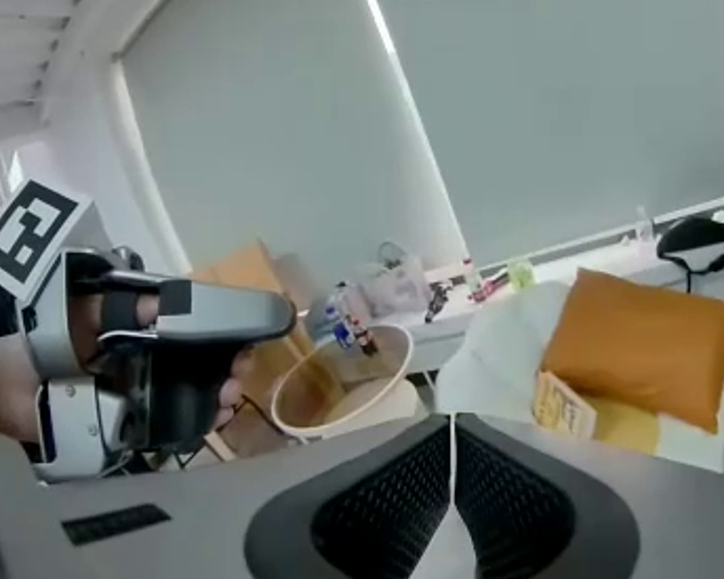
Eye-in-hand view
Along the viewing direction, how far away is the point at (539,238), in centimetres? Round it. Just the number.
121
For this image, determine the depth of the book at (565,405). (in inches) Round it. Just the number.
28
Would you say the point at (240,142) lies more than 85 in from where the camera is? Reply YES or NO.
NO
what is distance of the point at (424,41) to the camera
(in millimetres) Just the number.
1053
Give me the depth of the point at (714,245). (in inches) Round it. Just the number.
29
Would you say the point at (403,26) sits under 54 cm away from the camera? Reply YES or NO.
NO
